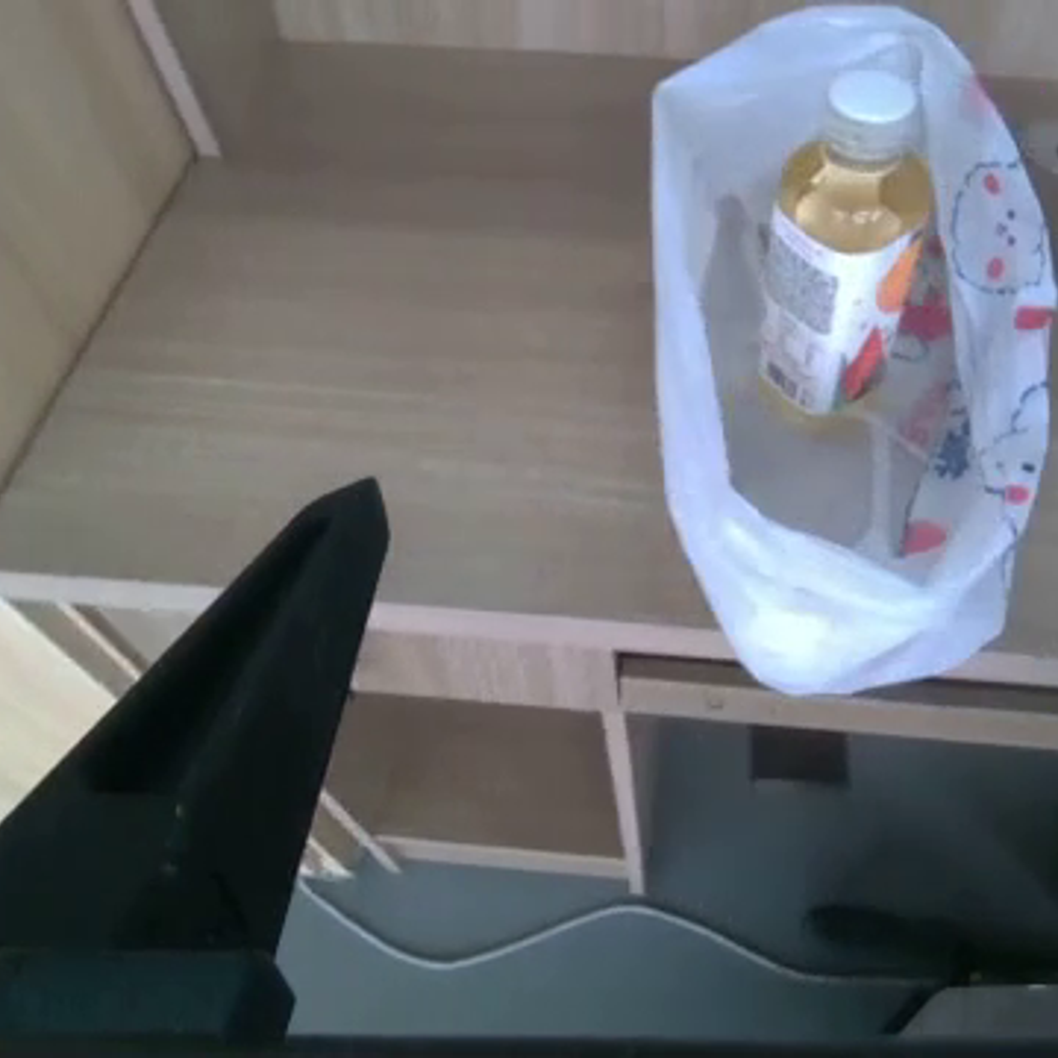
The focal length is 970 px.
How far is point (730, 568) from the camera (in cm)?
37.9
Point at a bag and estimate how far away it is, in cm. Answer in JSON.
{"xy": [824, 589], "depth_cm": 36.0}
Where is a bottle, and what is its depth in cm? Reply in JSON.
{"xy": [856, 180], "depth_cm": 38.9}
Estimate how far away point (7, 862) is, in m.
0.074
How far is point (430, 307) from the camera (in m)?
0.545
